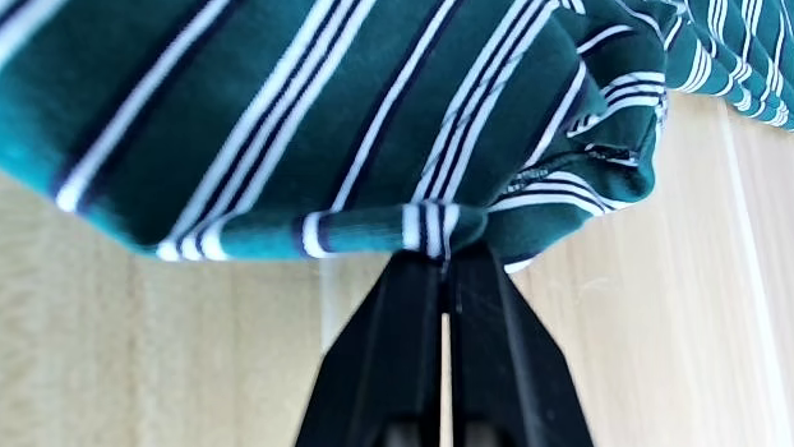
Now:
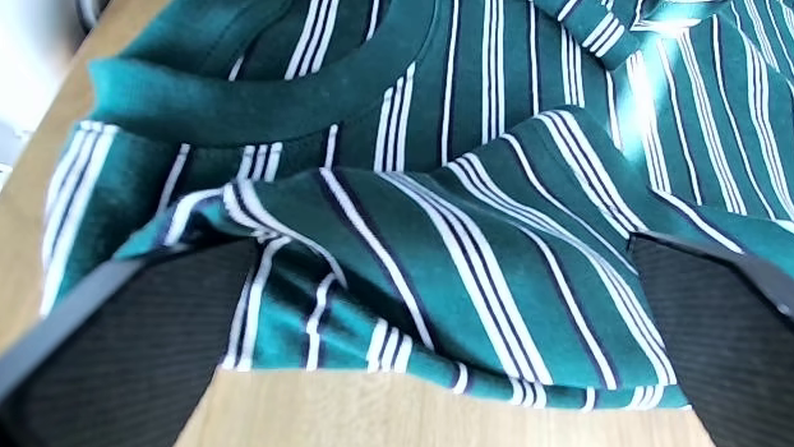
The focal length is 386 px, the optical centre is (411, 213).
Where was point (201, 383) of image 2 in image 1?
on the gripper
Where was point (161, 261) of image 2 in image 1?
on the gripper
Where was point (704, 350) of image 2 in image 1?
on the gripper
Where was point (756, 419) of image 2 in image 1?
on the gripper
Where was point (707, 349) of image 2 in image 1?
on the gripper
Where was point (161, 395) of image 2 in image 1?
on the gripper
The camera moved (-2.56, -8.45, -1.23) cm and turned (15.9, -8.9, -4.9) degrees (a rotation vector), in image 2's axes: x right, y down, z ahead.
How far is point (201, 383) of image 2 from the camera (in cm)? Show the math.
Match in image 1: it moves with the camera, so can't triangulate
Depth: about 7.8 cm
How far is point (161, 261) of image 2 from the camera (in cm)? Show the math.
Match in image 1: it moves with the camera, so can't triangulate
Depth: about 6.6 cm
